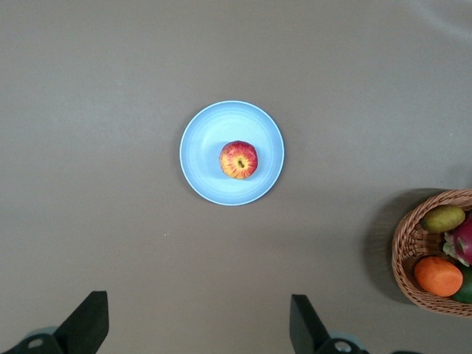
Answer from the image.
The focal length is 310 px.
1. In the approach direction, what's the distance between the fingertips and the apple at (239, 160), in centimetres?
I'd say 39.8 centimetres.
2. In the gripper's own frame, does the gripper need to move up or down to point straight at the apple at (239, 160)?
It's up in the gripper's frame.
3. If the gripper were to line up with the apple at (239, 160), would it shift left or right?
Right!
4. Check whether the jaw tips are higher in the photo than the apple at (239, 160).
No.
